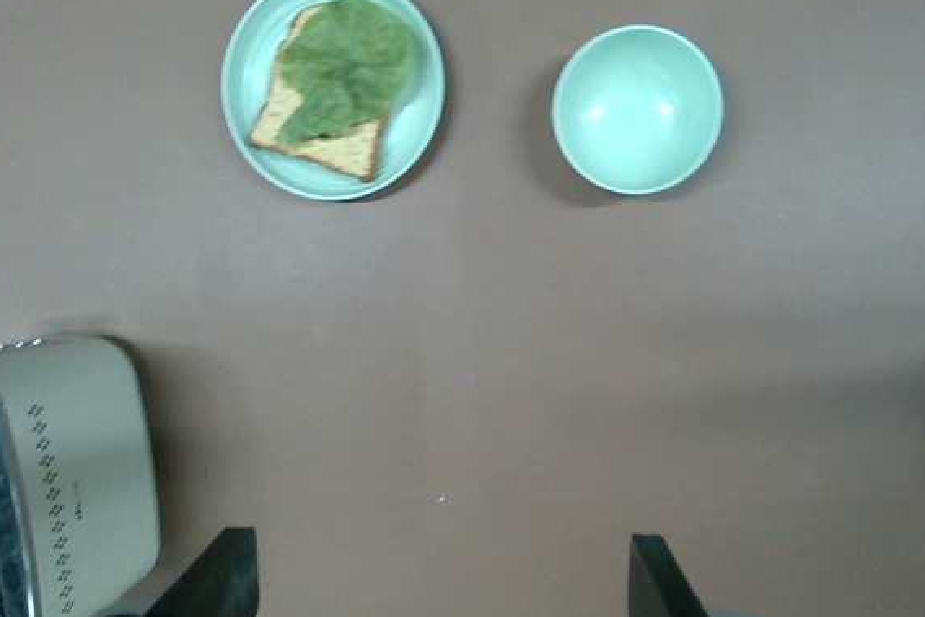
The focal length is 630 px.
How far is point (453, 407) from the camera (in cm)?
60.1
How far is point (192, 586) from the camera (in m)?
0.121
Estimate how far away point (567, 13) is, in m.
0.560
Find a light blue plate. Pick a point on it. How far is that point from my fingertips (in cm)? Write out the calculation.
Where the fingertips would meet: pixel (444, 567), depth ≈ 16.4 cm
Light blue plate: pixel (263, 28), depth ≈ 56.3 cm
Forward = object depth - fingertip depth = 56.3 - 16.4 = 39.9 cm
Right of the fingertips ≈ -18.8 cm
Down from the fingertips ≈ -33.3 cm
Distance = sqrt(forward^2 + right^2 + down^2) = sqrt(39.9^2 + (-18.8)^2 + (-33.3)^2) = 55.3 cm
